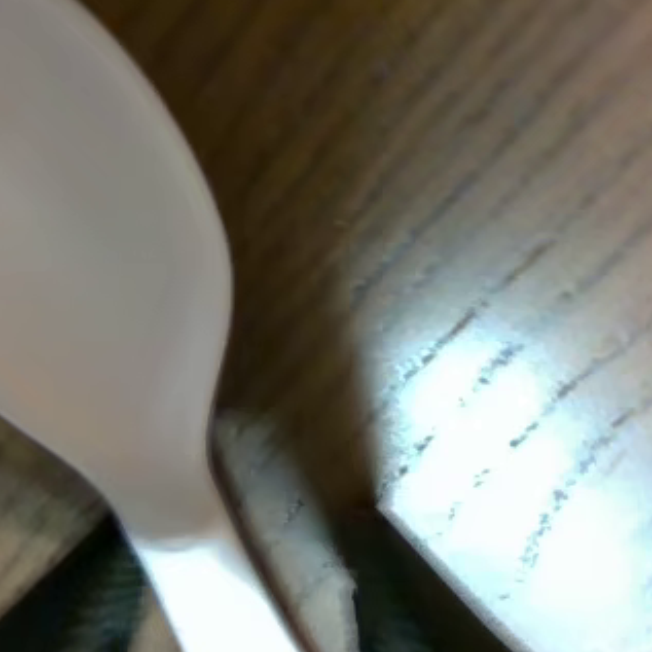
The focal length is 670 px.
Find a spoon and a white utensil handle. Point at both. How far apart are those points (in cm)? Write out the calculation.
Spoon: at (38, 204), depth: about 6.9 cm
White utensil handle: at (231, 628), depth: about 9.7 cm
Difference across the image: about 6.0 cm
Depth difference = 9.7 - 6.9 = 2.8 cm
Distance = sqrt(difference across the image^2 + depth difference^2) = sqrt(6.0^2 + 2.8^2) = 6.6 cm
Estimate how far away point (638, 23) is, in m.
0.06
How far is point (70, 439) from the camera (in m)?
0.08
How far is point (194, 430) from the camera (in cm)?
8.2
